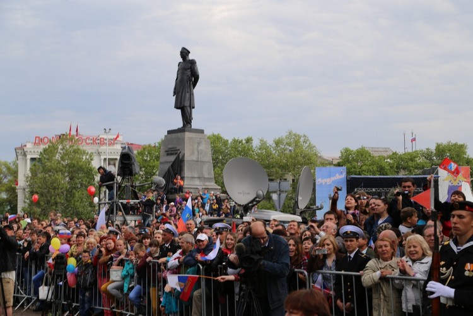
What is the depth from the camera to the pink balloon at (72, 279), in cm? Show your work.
Edges: (71, 272), (72, 288)
True size across the view: about 26.9 cm
Size in the image = sqrt((72 - 71)^2 + (288 - 272)^2) = 16 px
Focal length: about 680 px
Distance = focal length * true size / size in the image = 680 * 26.9 / 16 = 1143.2 cm
